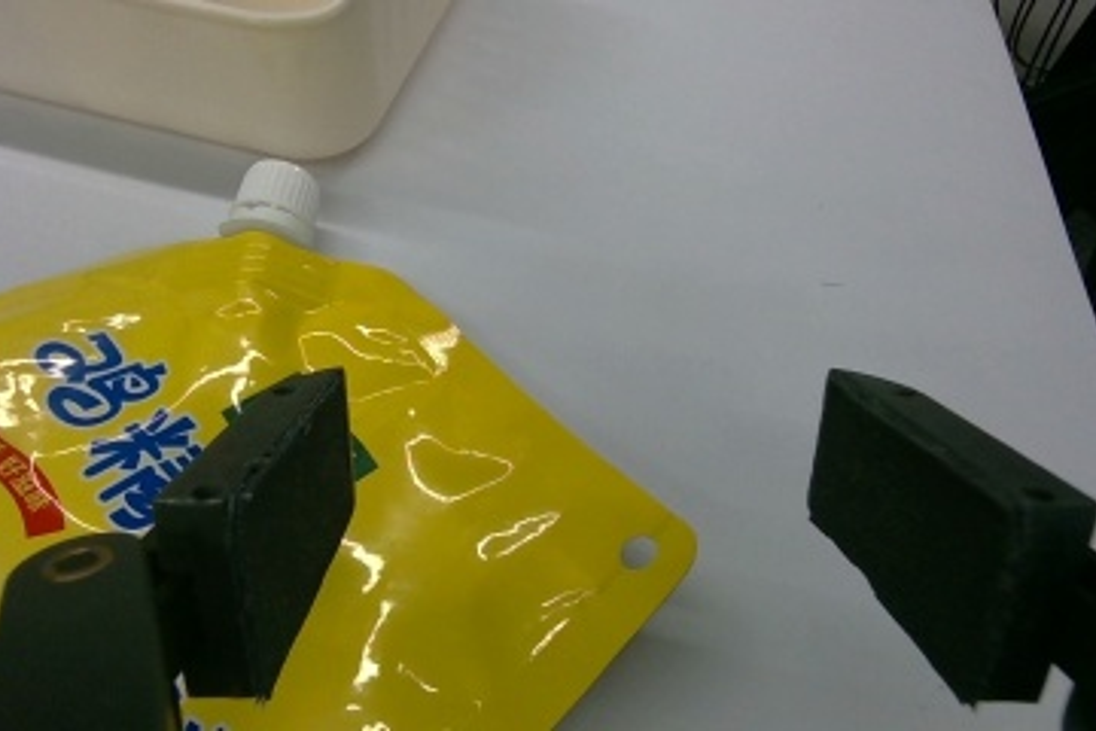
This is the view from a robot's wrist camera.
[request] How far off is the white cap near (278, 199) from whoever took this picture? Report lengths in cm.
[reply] ~16.0 cm
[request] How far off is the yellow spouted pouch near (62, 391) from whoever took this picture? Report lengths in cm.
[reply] ~13.4 cm
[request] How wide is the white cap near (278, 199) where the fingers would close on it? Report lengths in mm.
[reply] ~19 mm
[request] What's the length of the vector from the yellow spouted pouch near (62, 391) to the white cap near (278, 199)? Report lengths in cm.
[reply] ~6.3 cm
